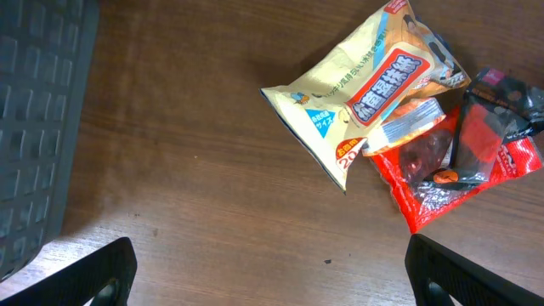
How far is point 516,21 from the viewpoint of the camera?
318 millimetres

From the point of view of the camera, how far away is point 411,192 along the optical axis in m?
0.300

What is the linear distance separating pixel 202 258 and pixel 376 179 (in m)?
0.235

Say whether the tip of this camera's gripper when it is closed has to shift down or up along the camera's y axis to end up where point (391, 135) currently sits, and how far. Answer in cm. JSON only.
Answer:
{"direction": "up", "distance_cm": 5.1}

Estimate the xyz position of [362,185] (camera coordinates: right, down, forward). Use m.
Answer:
(0.108, 0.038, 0.333)

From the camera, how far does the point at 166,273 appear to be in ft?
1.130

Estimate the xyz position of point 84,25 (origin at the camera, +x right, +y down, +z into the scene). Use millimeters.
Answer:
(-205, -140, 297)

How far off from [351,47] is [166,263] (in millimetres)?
341

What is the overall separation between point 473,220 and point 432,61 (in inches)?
8.08

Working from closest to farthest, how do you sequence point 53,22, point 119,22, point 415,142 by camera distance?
point 53,22 → point 415,142 → point 119,22

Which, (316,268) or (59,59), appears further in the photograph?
(316,268)

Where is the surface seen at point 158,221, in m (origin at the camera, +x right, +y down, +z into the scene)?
(-0.142, 0.083, 0.341)

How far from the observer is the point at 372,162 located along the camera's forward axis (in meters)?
0.330

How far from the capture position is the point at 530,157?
296 mm

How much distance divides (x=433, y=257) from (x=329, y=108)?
207 millimetres

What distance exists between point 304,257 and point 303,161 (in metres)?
0.119

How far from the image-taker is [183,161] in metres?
0.336

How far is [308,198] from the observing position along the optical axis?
33.5 cm

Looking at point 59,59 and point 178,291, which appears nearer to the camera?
point 59,59

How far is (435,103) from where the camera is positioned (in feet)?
0.908

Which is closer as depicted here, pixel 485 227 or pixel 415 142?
pixel 415 142

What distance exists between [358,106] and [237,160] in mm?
151

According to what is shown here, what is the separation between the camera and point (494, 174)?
0.971 feet

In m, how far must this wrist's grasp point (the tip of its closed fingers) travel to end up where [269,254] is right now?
0.261

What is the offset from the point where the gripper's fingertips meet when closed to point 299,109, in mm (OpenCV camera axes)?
(27, -77, 173)

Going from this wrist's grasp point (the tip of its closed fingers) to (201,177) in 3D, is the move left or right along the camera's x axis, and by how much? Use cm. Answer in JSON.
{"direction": "left", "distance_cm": 8.5}

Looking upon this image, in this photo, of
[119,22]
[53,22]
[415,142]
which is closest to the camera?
[53,22]
